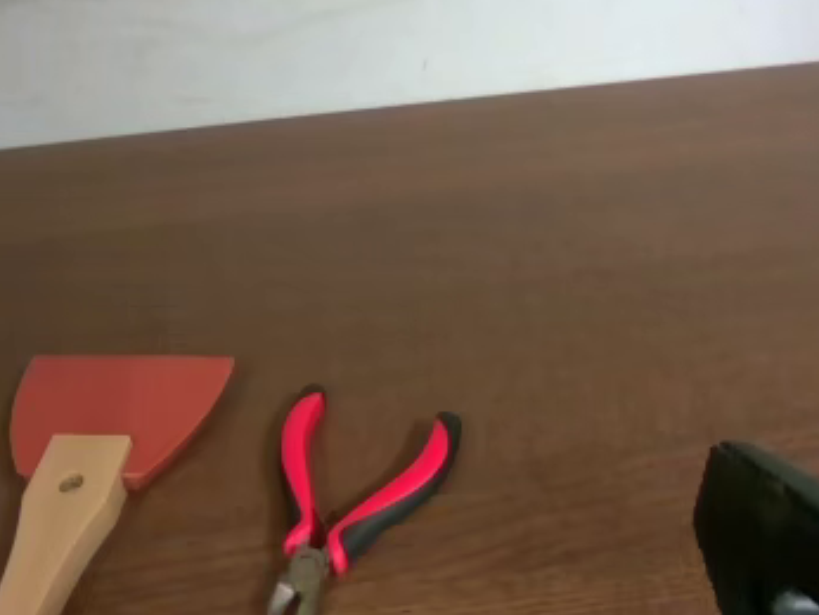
After spinning the image a full circle, would the wooden handle lie left or right of centre?
Answer:
left
Suppose a check flags an error unless the wooden handle sits right of the gripper from the camera's view. Would the check pass?
Answer:
no
